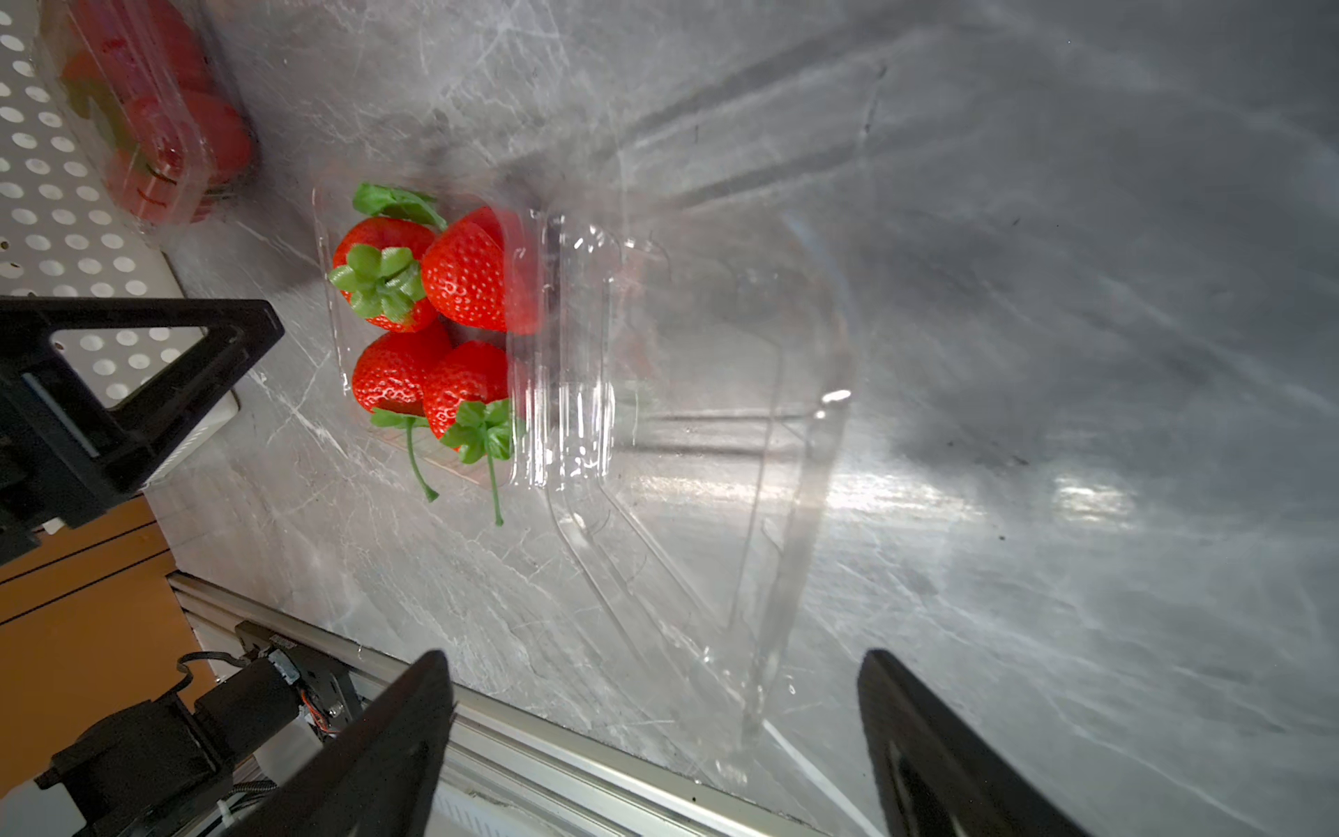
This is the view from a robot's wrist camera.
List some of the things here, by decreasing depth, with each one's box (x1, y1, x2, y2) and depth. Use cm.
1. red strawberry: [125, 90, 253, 186]; 21.5 cm
2. clear plastic container: [36, 0, 256, 232]; 19.8 cm
3. red strawberry: [70, 0, 213, 101]; 19.6 cm
4. red strawberry: [351, 321, 451, 416]; 18.2 cm
5. red strawberry: [423, 341, 508, 439]; 16.7 cm
6. red strawberry: [331, 218, 437, 332]; 16.4 cm
7. clear plastic container: [314, 171, 854, 754]; 16.0 cm
8. red strawberry: [423, 207, 538, 333]; 14.6 cm

